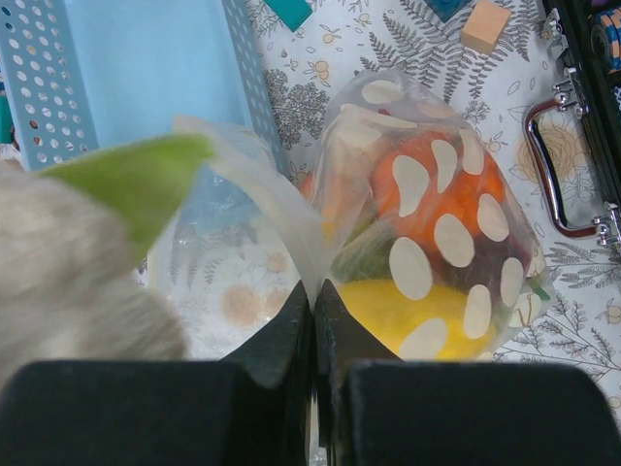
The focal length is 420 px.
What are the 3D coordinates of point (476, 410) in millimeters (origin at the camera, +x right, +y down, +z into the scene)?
(13, 14, 32)

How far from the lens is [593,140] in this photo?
0.918ft

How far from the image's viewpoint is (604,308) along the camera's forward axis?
1.012ft

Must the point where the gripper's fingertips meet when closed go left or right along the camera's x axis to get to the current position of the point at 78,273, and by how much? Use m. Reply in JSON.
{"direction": "left", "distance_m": 0.056}

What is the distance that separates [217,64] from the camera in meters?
0.389

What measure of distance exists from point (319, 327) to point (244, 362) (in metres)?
0.028

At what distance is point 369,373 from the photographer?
0.034 metres

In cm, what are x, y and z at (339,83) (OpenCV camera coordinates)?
(2.4, -12.8, 35.9)

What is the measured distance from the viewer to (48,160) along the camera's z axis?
37.5cm

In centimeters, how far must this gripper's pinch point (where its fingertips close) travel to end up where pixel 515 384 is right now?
11.7

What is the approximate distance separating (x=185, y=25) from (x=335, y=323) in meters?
0.387

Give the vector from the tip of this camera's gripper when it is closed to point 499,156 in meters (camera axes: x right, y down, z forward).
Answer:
(0.146, -0.080, 0.176)

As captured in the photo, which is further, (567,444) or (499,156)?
(499,156)

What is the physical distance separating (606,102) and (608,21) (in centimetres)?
5.0

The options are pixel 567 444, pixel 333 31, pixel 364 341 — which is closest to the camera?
pixel 567 444

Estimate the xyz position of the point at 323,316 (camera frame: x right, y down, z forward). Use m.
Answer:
(0.003, 0.021, 0.107)

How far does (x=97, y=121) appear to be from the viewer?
0.432 meters

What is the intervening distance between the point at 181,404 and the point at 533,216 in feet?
1.122

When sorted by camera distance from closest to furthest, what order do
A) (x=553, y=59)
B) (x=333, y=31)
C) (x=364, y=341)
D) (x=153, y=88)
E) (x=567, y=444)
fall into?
1. (x=567, y=444)
2. (x=364, y=341)
3. (x=553, y=59)
4. (x=333, y=31)
5. (x=153, y=88)

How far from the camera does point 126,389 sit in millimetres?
33

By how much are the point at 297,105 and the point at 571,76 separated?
209 millimetres

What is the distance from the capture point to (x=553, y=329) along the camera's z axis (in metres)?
0.320

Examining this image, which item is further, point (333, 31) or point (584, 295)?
point (333, 31)

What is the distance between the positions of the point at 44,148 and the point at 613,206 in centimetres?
45.4

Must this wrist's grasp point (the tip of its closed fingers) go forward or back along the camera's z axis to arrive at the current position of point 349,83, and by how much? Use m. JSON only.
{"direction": "forward", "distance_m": 0.206}

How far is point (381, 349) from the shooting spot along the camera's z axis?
86mm

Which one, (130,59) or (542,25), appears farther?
(130,59)
